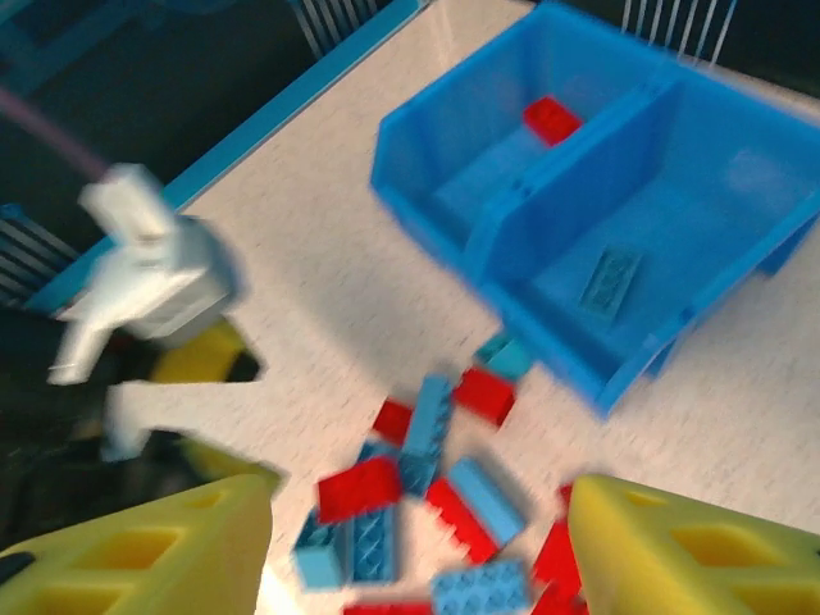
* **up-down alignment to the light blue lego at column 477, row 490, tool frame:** 20.5 centimetres down.
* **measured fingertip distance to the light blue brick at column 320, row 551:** 31.2 centimetres.
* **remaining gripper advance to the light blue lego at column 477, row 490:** 20.2 centimetres.
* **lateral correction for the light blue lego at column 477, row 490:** 4.5 centimetres to the right.
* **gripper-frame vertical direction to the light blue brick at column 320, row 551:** Down.
